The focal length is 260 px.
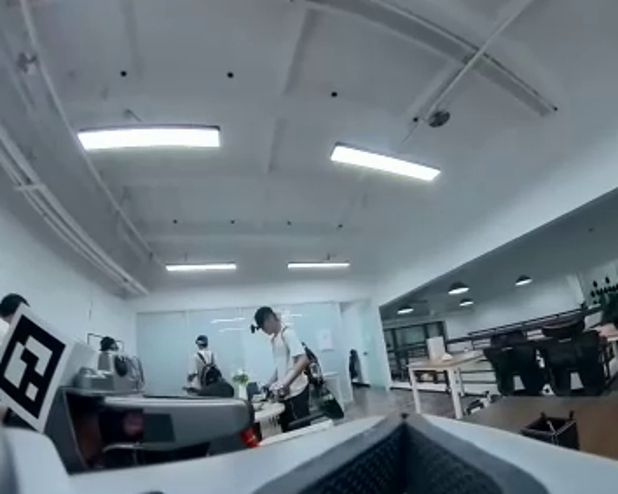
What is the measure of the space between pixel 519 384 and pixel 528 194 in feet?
7.67

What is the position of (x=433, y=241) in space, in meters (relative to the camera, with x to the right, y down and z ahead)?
(2.224, -0.140, 4.410)

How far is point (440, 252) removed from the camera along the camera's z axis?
13.837 ft

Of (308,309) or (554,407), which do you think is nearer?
(554,407)

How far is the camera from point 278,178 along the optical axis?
416.1cm

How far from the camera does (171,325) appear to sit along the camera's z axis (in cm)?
541.6

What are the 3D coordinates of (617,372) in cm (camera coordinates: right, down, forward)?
(384.7, 157.8, 158.7)

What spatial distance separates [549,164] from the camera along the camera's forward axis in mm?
2211

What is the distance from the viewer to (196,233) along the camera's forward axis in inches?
211.44

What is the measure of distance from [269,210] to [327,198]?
1071mm

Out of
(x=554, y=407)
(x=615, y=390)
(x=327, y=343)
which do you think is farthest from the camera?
(x=327, y=343)

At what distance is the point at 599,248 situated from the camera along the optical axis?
9.096 ft

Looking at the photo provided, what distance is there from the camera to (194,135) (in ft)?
7.11

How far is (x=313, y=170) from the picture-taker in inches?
156.99

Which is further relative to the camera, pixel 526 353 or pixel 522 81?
pixel 522 81

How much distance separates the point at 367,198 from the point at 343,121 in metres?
1.76

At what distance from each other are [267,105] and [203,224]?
9.673 ft

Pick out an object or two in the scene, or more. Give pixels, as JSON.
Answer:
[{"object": "pen holder", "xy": [550, 428]}]
